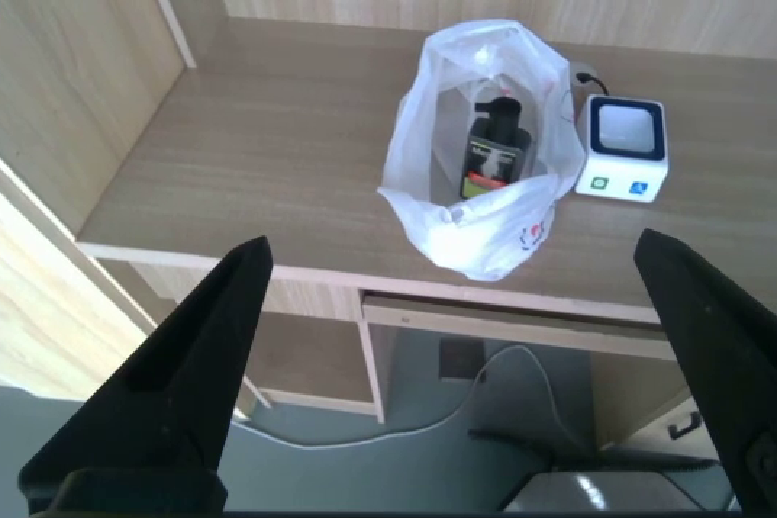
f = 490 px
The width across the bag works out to 0.207 m.
